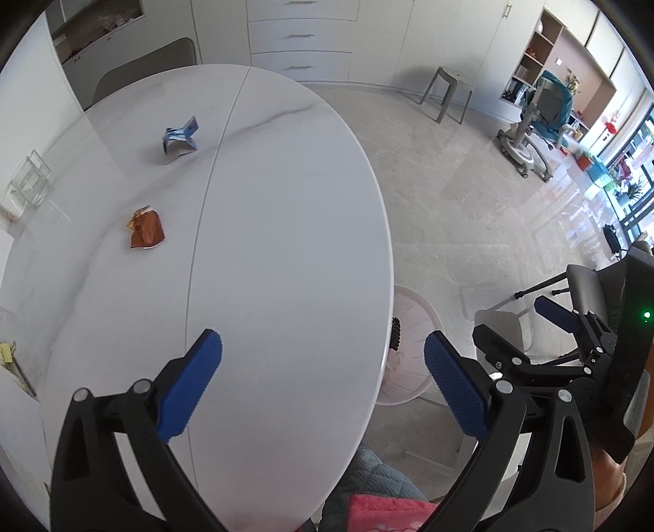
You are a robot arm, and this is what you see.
sensor-to-spot at pixel x=205, y=359 distance (m): 0.09
the spot at pixel x=447, y=138 depth (from camera) (m): 1.55
3D distance between the spot at pixel x=447, y=138 and the spot at pixel x=462, y=104 (m): 0.74
the spot at pixel x=290, y=72 observed depth (m): 1.56
the spot at pixel x=462, y=104 or the spot at pixel x=259, y=93 farther away: spot at pixel x=462, y=104
the spot at pixel x=527, y=176 distance from lens (m): 1.51
depth reading for the spot at pixel x=431, y=284 (m): 1.09
line length the spot at pixel x=205, y=359 to the spot at pixel x=527, y=176 (m): 2.42
